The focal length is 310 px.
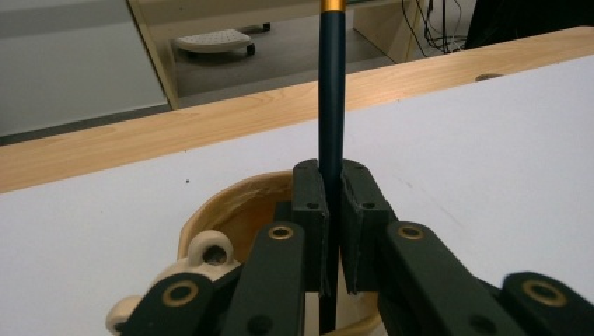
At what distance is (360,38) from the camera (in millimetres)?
1847

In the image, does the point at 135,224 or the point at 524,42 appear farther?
the point at 524,42

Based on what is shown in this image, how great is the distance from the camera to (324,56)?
0.09m

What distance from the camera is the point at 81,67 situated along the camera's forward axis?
1.09 m

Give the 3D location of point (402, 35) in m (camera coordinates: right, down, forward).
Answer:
(0.529, -0.665, 1.523)

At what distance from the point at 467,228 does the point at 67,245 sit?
25.4 cm

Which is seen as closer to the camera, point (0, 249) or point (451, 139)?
point (0, 249)

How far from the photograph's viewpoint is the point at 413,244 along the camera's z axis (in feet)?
0.22

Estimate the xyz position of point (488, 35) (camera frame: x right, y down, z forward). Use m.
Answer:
(0.766, -0.531, 1.212)

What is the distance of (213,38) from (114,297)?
1.67m

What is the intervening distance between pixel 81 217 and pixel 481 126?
1.048 ft

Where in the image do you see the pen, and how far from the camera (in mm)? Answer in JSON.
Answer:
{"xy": [332, 91], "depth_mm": 92}

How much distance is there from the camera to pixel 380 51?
1.73 meters

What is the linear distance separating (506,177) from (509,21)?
1.28m

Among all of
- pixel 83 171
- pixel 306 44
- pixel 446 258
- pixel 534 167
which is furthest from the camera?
pixel 306 44

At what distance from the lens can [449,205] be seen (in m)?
0.20

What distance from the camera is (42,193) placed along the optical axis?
0.737 ft

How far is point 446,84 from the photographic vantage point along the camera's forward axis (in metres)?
0.35

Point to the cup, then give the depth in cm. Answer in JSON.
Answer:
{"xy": [231, 210], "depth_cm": 12.1}

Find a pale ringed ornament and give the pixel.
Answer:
[212,248]
